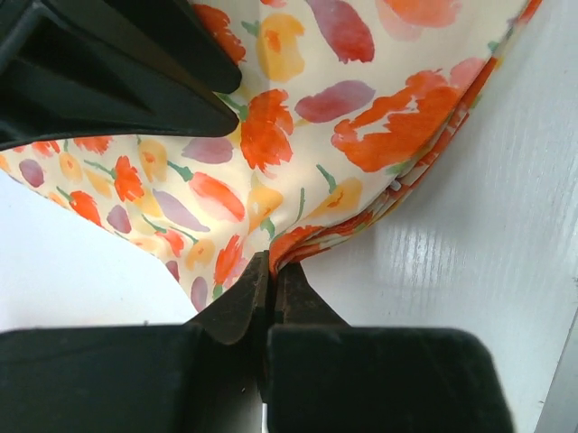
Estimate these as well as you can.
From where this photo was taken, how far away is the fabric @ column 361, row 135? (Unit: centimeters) approx. 14.3 centimeters
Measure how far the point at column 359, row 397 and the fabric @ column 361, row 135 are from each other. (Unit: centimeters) approx. 12.6 centimeters
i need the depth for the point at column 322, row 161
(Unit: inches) approx. 5.9 inches
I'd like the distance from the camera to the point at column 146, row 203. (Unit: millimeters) approx. 226 millimeters
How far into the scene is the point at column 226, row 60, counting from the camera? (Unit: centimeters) approx. 14.9 centimeters
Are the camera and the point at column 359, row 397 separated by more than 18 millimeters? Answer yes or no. yes
